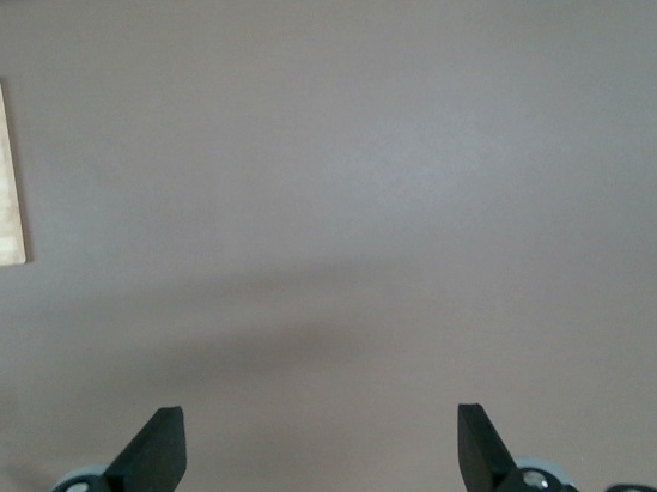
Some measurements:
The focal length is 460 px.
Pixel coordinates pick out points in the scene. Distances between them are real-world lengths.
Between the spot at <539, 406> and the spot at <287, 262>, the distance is 15 inches.
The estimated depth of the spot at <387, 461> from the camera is 24 inches.
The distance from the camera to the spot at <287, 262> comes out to 24 inches.
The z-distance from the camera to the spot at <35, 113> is 24 inches.
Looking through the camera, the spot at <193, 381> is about 25 inches away.
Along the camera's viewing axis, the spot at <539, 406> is 24 inches out.
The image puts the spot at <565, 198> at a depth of 23 inches.
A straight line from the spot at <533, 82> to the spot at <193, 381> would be 23 inches long.
